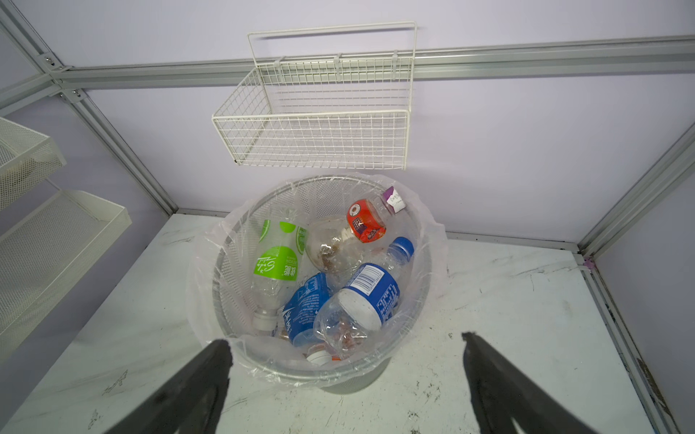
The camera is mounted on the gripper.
The along-axis distance from the fingertips to the green-label bottle seen at (278, 263) works out to 203 millimeters.
Measured sideways from the fingers, the position of the blue-label bottle seen at (370, 293) is 31 millimeters to the right.
The green-label bottle seen at (278, 263) is positioned to the gripper's left.
To grasp the red-label bottle seen at (365, 222), the jaws have to slide right.
Along the tool axis, the blue-label bottle seen at (370, 293) sits beyond the tool tip by 128 millimeters.
